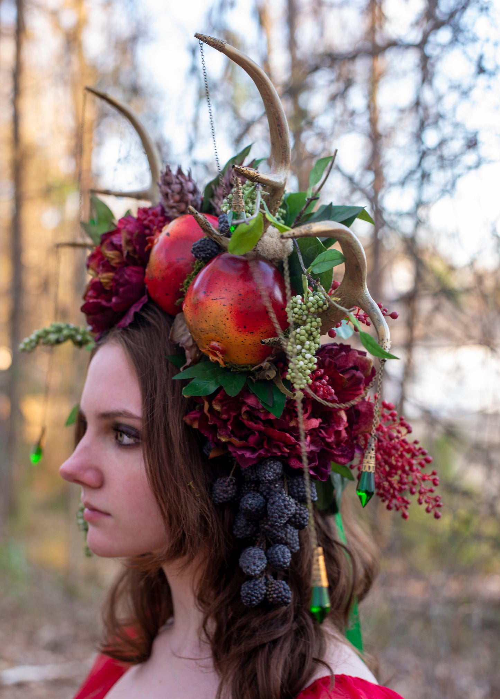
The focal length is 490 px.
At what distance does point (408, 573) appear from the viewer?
2863 millimetres

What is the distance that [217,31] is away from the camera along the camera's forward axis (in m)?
2.47

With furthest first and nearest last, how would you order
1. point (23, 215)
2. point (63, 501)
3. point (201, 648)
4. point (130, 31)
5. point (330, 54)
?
point (63, 501) → point (23, 215) → point (130, 31) → point (330, 54) → point (201, 648)

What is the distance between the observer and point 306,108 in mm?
2404

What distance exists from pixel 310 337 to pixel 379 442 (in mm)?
380

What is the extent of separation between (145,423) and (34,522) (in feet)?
20.7

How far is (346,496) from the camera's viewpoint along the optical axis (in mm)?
1523

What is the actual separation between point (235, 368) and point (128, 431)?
0.34 m

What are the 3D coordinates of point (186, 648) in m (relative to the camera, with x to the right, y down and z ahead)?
(-0.17, 0.81, 1.34)

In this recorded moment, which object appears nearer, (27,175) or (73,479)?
(73,479)

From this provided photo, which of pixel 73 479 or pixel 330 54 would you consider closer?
pixel 73 479

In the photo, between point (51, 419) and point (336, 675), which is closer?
point (336, 675)

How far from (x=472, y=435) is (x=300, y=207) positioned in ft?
9.44

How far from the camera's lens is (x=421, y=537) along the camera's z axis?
3805mm

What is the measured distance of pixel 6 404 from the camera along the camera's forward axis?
246 inches

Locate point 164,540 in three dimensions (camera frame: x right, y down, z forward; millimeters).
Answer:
(-212, 471, 1216)

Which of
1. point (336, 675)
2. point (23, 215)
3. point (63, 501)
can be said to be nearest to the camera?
point (336, 675)

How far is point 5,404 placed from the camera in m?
6.26

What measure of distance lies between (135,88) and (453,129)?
2178mm

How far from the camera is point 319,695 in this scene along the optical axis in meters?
1.03

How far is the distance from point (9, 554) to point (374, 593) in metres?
3.98

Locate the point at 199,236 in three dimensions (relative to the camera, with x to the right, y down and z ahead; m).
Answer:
(-0.12, -0.26, 1.14)

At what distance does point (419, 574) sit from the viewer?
9.32 ft
